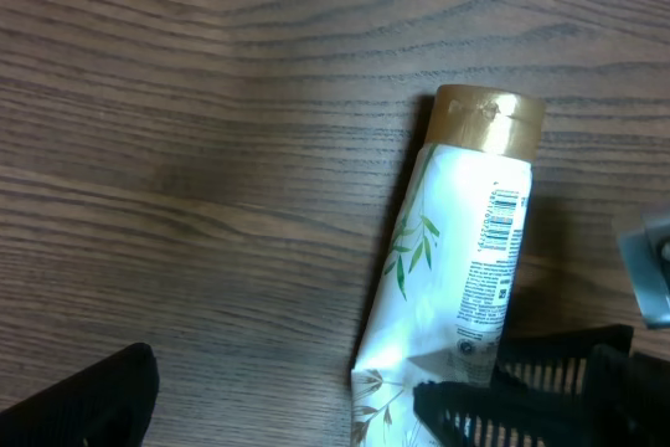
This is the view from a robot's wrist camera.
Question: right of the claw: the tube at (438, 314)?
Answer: yes

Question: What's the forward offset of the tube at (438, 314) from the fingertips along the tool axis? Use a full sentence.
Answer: In the gripper's forward direction, the gap from the tips to the tube at (438, 314) measures 75 millimetres.

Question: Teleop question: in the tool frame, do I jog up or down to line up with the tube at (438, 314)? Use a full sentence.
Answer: To aim directly at the tube at (438, 314), the end effector must shift, in its own frame, down.

